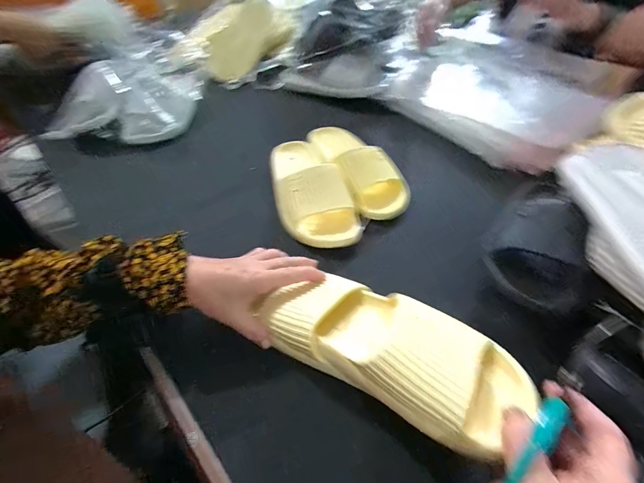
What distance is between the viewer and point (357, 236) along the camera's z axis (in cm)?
44.7

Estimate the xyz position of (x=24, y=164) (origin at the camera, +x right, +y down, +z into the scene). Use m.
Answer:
(-1.632, -0.422, 1.726)

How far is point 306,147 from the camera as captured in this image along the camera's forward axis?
58.9 cm

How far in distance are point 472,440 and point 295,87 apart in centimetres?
78.9

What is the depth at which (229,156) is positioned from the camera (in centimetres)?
76.0

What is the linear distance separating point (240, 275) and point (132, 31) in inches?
30.78

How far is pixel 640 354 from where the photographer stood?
0.295 meters

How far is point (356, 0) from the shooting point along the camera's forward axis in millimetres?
730

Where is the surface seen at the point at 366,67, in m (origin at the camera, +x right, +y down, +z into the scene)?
(0.104, -0.407, 0.736)

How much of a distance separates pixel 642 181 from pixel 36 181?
95.16 inches

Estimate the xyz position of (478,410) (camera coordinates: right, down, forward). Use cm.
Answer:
(11.6, 12.5, 23.4)

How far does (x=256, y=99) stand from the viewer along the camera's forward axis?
0.750m

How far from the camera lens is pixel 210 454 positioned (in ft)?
0.967

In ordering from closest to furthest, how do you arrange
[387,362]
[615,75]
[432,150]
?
[387,362] → [432,150] → [615,75]

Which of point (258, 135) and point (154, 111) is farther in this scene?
point (258, 135)

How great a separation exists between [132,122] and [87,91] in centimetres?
8.8

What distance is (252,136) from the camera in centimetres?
75.4

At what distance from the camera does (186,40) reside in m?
0.720

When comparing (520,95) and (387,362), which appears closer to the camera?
(387,362)

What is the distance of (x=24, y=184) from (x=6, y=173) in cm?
11.1

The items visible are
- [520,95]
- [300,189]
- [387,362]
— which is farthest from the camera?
[520,95]

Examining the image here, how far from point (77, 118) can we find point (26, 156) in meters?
1.553

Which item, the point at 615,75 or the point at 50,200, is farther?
the point at 50,200
